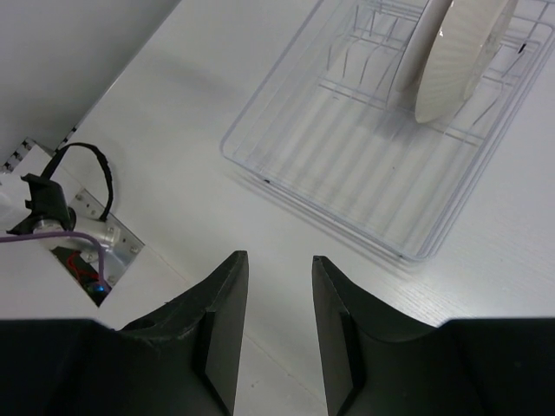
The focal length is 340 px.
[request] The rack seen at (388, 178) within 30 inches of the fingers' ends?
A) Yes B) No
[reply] A
